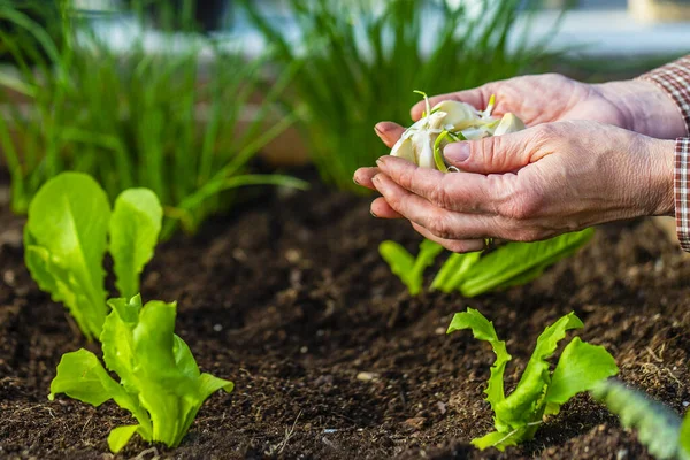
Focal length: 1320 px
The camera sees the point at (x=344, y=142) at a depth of 113.0cm.
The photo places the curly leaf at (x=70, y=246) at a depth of 79.5cm.
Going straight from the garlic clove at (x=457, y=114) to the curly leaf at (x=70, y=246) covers 24.5cm.
